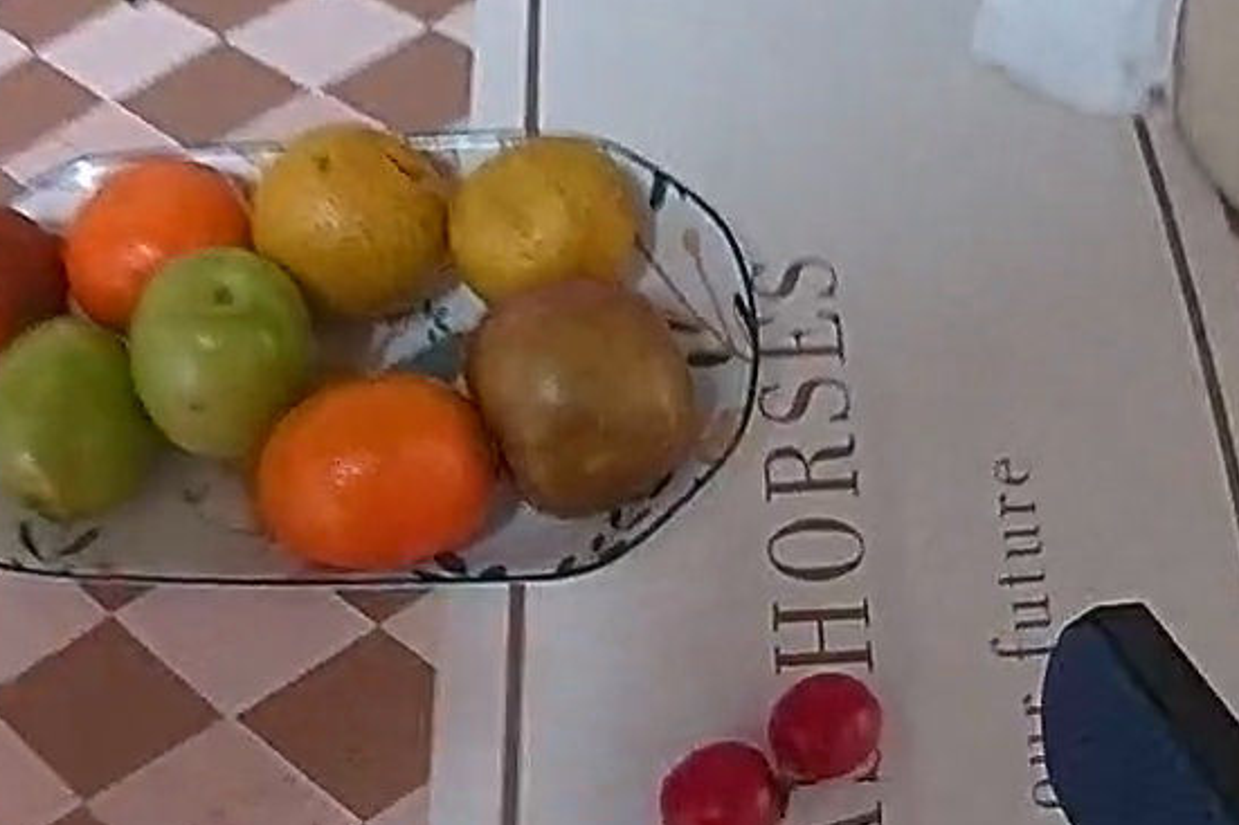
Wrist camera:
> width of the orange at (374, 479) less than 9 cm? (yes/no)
Yes
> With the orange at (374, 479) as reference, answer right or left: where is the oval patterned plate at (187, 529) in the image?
Left
